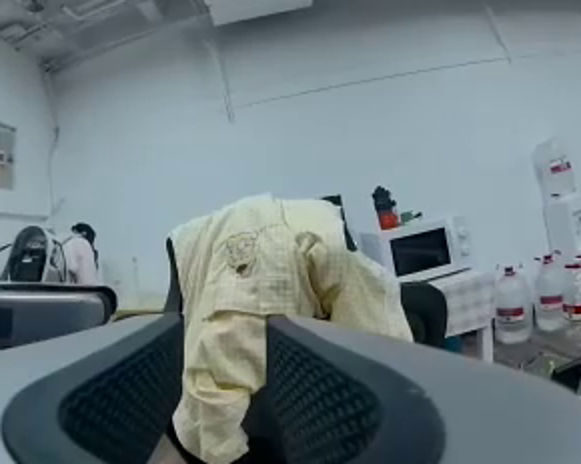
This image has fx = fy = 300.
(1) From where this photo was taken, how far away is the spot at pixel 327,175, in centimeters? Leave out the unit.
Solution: 233.8
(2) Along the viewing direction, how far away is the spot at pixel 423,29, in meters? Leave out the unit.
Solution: 2.328
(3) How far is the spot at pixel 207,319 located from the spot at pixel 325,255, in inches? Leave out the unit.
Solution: 5.5
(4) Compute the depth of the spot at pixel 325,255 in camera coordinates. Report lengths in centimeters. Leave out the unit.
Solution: 32.1
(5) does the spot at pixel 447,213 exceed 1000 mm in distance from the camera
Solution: yes
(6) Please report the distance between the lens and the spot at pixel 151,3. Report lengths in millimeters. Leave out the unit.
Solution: 1959
